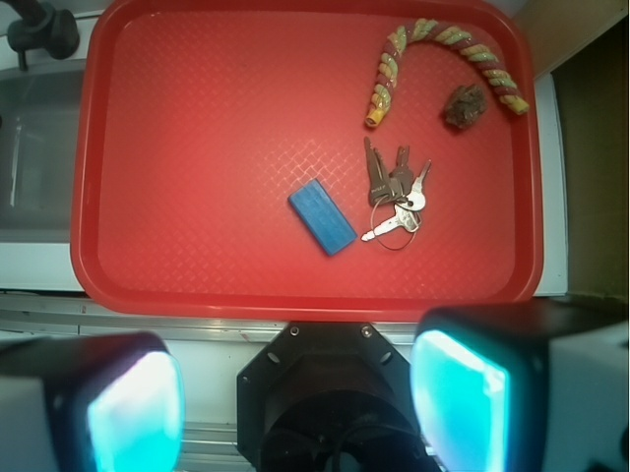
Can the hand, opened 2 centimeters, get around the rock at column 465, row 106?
no
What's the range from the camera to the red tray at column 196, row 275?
28.7 centimeters
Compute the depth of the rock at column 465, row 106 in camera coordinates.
27.3 centimeters
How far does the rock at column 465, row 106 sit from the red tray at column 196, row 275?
27.8 centimeters
